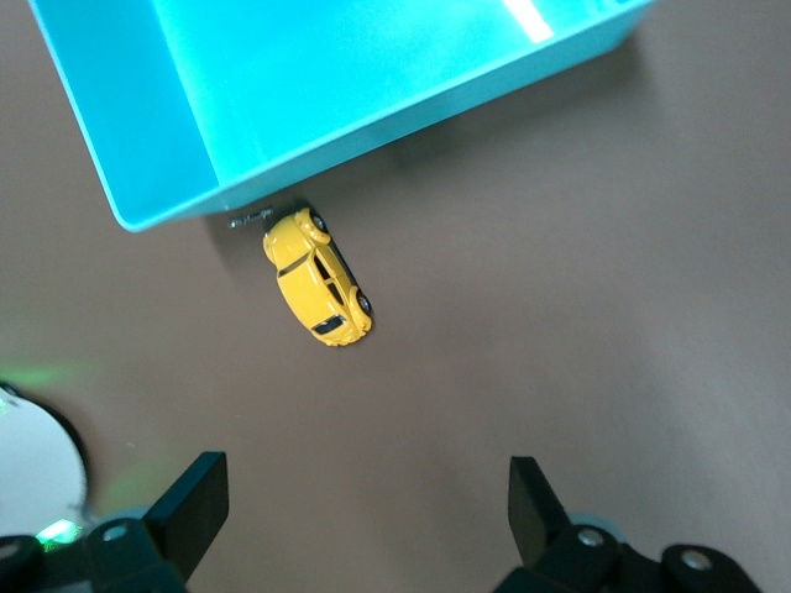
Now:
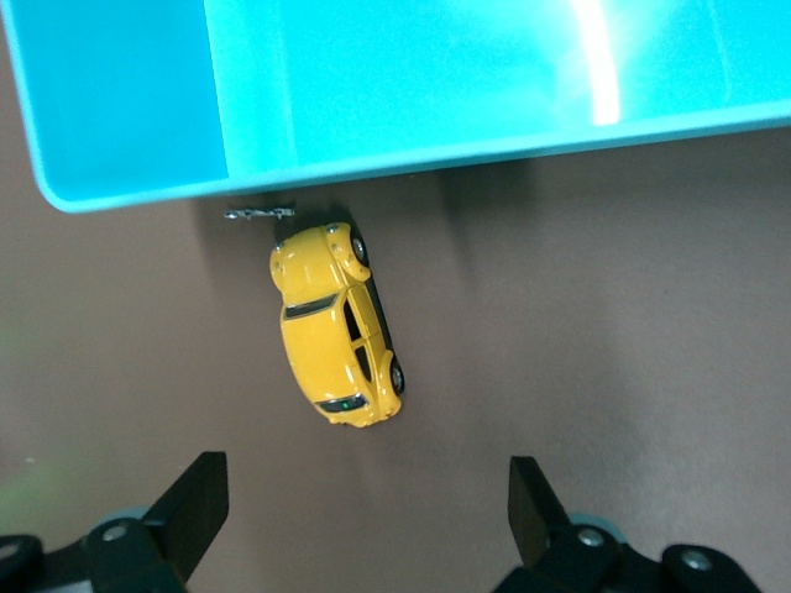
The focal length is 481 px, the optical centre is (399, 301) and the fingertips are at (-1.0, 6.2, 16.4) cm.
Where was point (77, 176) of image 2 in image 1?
[133, 205]
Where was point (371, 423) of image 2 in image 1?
[354, 339]
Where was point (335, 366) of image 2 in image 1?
[316, 298]
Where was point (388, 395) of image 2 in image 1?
[360, 315]
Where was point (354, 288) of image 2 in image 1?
[319, 247]
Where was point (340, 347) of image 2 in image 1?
[317, 285]
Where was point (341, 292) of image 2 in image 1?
[311, 250]
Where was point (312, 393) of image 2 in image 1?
[307, 322]
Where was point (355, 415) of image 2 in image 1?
[340, 333]
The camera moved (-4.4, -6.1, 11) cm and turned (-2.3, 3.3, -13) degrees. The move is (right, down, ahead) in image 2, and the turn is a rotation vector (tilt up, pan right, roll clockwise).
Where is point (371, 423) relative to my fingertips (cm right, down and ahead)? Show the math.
In image 1: (354, 339)
Lens distortion: small
Without the rotation = (354, 339) rotated by (2.3, -3.3, 13) degrees = (321, 306)
Shift in y = 306 - 423 = -117 px
Pixels from centre = 306 - 301 = 5 px
Depth = (focal length * move down - pixels from centre * move ahead) / shift = (481 * (-6.1) - 5 * 11) / (-117) = (-2934.1 - 55) / (-117) = -2989.1 / (-117) = 25.5 cm
Right of the camera = (x - centre x) * depth / focal length = (371 - 399) * 25.5 / 481 = -1.5 cm
Down from the camera = (y - centre y) * depth / focal length = (423 - 301) * 25.5 / 481 = 6.5 cm
From the fingertips = (right, down, depth) - fingertips = (-1.5, 6.5, 25.5) - (-1.0, 6.2, 16.4) = (-0.5, 0.3, 9.1) cm
Between the fingers? no
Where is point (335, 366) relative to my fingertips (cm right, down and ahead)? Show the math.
In image 1: (316, 298)
Lens distortion: small
Without the rotation = (316, 298) rotated by (2.3, -3.3, 13) degrees = (292, 257)
Shift in y = 257 - 366 = -109 px
Pixels from centre = 257 - 301 = -44 px
Depth = (focal length * move down - pixels from centre * move ahead) / shift = (481 * (-6.1) - (-44) * 11) / (-109) = (-2934.1 - (-484)) / (-109) = -2450.1 / (-109) = 22.5 cm
Right of the camera = (x - centre x) * depth / focal length = (335 - 399) * 22.5 / 481 = -3.0 cm
Down from the camera = (y - centre y) * depth / focal length = (366 - 301) * 22.5 / 481 = 3.0 cm
From the fingertips = (right, down, depth) - fingertips = (-3.0, 3.0, 22.5) - (-1.0, 6.2, 16.4) = (-2.0, -3.2, 6.1) cm
Between the fingers? no
